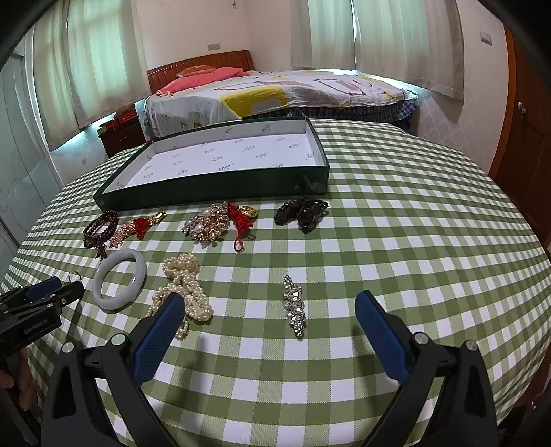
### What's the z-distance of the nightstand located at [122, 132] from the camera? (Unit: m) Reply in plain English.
Its depth is about 1.555 metres.

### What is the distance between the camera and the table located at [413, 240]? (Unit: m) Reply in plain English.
Roughly 0.167 metres from the viewpoint.

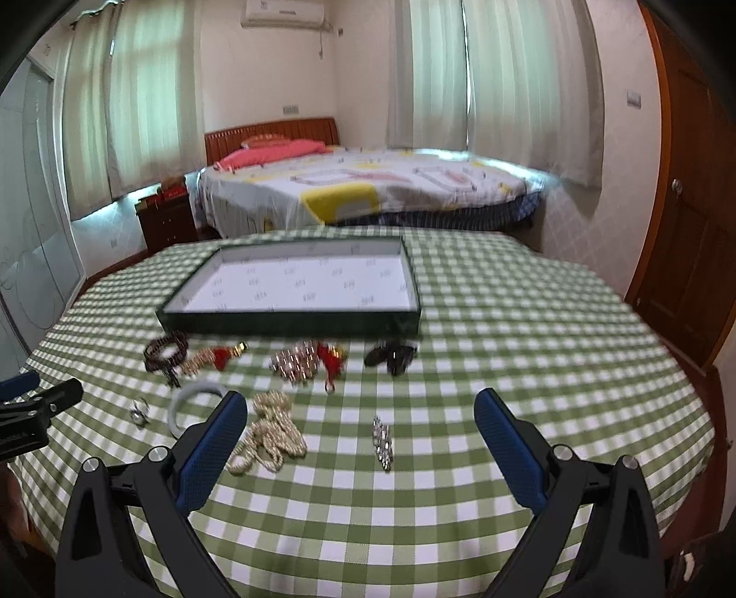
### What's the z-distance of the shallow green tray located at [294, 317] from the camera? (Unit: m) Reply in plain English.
Its depth is about 0.291 metres.

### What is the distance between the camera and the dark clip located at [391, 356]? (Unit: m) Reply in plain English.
Roughly 0.261 metres from the viewpoint.

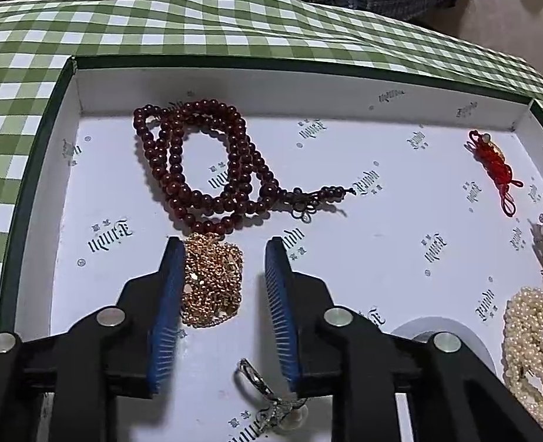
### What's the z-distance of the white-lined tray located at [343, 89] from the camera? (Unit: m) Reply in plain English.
Its depth is about 0.189 metres.

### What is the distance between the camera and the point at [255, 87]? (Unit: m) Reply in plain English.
Roughly 0.176 metres from the viewpoint.

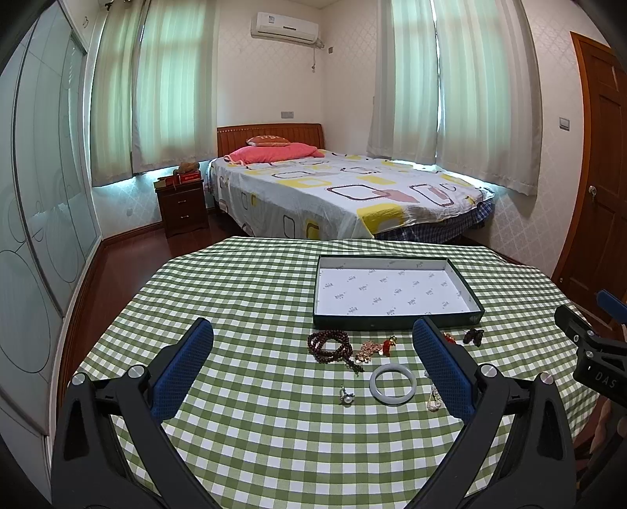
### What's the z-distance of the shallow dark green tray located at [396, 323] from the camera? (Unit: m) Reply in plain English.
Its depth is about 0.387 metres.

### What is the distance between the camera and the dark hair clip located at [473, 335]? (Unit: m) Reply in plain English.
Roughly 0.351 metres from the viewpoint.

